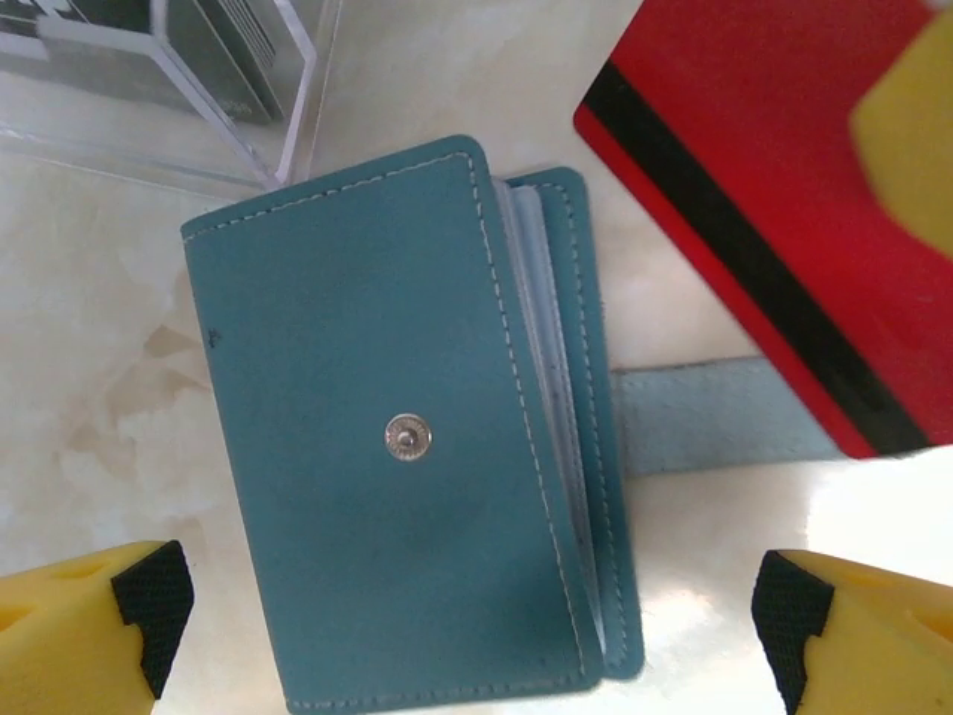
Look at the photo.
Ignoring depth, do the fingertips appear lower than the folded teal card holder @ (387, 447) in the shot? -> Yes.
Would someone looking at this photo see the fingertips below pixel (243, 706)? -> No.
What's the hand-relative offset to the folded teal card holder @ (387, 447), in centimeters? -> Left: 1.6 cm, up: 0.8 cm, forward: 2.4 cm.
